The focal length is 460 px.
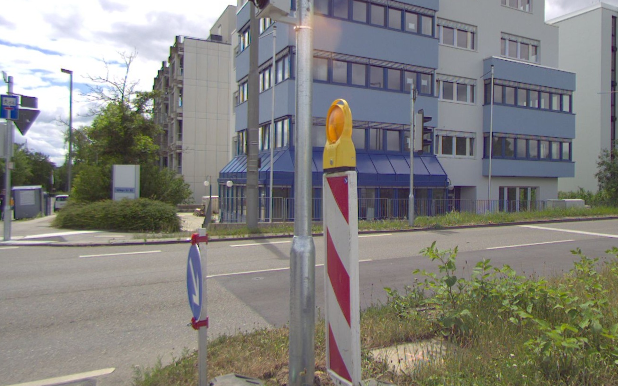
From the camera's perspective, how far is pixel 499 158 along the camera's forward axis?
103ft

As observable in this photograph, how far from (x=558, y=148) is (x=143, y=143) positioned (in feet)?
97.5

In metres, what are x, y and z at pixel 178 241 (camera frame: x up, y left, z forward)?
(-1.10, 3.10, 11.58)

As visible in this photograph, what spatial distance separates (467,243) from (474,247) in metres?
0.46

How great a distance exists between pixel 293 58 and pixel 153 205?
48.1ft

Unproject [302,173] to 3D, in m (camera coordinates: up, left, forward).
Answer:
(0.11, 0.03, 2.85)

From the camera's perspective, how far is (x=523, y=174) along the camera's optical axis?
33.7 metres

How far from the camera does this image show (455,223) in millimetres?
14159

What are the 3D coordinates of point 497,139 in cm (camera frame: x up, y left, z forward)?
(420, -1551, 3659)

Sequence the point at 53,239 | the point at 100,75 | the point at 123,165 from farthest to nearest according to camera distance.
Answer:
the point at 100,75 > the point at 123,165 > the point at 53,239

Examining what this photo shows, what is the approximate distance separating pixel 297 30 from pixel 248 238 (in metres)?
9.29

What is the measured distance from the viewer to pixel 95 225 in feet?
54.5

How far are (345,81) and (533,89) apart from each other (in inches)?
798

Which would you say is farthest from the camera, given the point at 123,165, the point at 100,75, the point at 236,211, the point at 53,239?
the point at 236,211

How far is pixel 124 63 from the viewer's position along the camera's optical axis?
20537 mm

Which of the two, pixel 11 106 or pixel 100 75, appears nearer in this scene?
pixel 11 106

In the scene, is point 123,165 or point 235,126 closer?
point 123,165

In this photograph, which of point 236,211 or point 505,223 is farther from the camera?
point 236,211

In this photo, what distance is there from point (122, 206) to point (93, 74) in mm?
6327

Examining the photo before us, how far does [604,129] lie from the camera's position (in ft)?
145

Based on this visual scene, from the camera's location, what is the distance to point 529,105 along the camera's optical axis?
3254 cm

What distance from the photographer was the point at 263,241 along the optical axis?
10995mm

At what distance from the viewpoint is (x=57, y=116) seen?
64.3 ft
